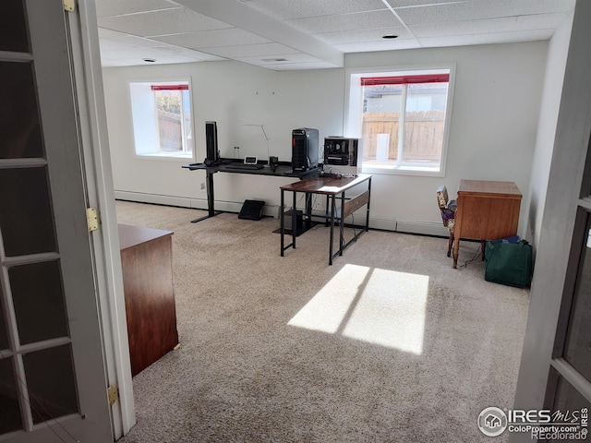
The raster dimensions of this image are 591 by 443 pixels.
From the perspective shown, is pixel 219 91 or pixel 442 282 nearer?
pixel 442 282

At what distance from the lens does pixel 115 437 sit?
184cm

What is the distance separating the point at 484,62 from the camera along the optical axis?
14.8ft

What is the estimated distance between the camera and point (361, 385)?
2240 mm

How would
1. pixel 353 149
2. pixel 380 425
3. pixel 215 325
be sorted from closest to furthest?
pixel 380 425 < pixel 215 325 < pixel 353 149

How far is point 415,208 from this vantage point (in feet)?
17.0

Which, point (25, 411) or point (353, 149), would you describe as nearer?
point (25, 411)

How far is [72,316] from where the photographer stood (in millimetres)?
1569

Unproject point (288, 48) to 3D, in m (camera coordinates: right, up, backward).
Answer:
(-0.07, 1.71, -3.88)

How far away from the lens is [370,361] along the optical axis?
2.48 metres

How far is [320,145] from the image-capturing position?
5.50 metres

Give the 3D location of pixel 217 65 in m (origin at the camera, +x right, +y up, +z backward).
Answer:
(-1.16, 2.32, -5.84)

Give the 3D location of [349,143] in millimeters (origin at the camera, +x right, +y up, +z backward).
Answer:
(679, 981, -4926)

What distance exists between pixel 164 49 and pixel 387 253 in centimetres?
352

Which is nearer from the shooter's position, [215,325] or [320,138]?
[215,325]

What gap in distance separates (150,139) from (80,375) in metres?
5.84

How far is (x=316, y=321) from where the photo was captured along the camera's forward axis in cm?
295

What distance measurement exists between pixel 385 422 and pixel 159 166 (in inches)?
226

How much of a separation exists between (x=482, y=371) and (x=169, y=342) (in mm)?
1960

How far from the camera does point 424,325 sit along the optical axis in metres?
2.92

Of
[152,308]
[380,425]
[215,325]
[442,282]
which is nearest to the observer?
[380,425]

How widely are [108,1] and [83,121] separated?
5.03 ft

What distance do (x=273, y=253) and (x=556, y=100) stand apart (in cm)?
303
